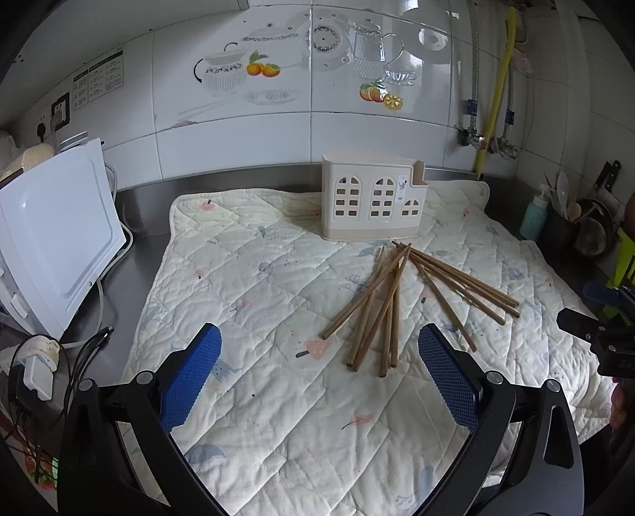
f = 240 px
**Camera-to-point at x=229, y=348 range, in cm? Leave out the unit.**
24.2

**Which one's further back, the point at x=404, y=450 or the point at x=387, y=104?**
point at x=387, y=104

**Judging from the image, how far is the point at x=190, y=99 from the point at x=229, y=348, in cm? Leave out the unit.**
45.4

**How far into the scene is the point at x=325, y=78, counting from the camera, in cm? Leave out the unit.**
38.7

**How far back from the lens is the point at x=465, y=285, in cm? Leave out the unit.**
33.2

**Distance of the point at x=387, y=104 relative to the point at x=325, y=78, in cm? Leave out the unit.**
14.2

